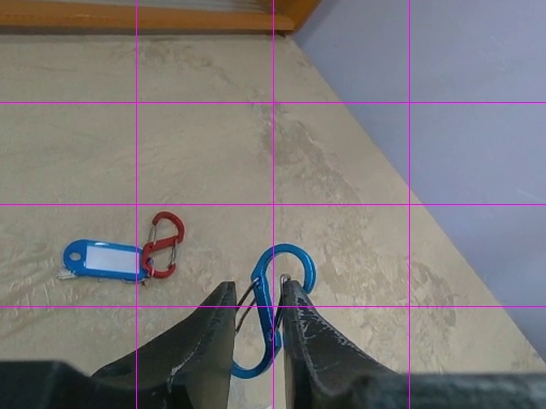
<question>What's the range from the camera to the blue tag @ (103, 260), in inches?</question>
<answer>9.4</answer>
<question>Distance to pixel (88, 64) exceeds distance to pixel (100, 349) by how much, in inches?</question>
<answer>4.1</answer>
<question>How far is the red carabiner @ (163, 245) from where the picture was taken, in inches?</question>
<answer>10.5</answer>
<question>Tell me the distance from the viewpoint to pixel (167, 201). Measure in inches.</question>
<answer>11.6</answer>
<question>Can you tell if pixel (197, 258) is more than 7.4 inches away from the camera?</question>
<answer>Yes</answer>
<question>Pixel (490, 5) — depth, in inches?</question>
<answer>17.1</answer>
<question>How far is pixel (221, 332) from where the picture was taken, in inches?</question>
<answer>4.2</answer>
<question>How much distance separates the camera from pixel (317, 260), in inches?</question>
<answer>13.6</answer>
